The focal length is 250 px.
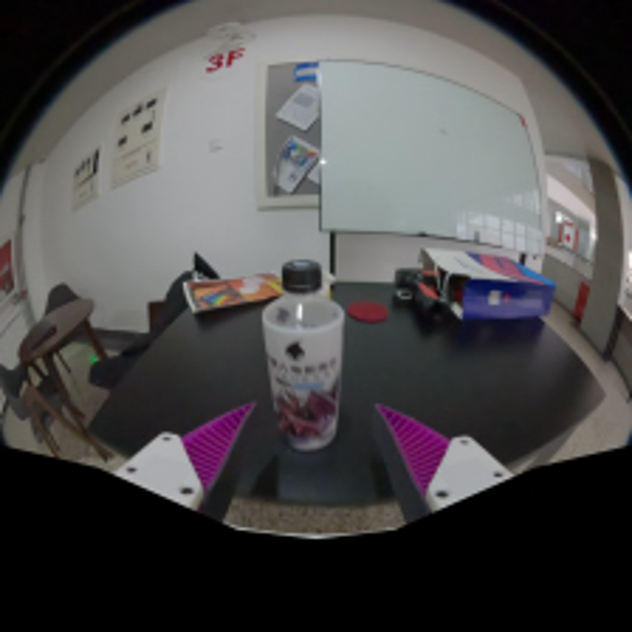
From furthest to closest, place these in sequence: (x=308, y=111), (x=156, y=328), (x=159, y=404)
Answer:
1. (x=308, y=111)
2. (x=156, y=328)
3. (x=159, y=404)

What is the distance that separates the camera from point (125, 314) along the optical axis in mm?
1610

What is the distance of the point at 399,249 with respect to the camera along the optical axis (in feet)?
4.558

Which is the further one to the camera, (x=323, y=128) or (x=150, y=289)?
(x=150, y=289)

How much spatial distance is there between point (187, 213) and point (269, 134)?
691 mm

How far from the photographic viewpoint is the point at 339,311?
188 millimetres

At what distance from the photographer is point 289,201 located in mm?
1260

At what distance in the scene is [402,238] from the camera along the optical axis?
4.466ft

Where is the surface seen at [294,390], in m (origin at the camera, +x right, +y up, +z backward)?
(-0.018, -0.062, -0.195)

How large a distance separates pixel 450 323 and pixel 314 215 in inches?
41.05

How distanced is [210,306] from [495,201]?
1.217 m

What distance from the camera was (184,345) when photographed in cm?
41.0

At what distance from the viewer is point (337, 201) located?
2.895ft

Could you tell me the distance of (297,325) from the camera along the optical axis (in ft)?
0.572

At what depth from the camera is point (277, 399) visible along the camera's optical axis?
0.692 feet

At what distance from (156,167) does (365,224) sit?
1.415 metres

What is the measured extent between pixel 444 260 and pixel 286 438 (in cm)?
63.3

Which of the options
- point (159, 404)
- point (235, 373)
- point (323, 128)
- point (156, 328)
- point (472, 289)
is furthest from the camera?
point (323, 128)

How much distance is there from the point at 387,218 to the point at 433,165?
1.085 feet

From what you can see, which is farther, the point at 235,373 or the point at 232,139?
the point at 232,139

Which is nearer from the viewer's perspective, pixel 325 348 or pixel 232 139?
pixel 325 348

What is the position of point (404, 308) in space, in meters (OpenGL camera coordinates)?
(0.206, 0.015, -0.550)

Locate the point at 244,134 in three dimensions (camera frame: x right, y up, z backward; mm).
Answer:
(-419, 1050, -1093)
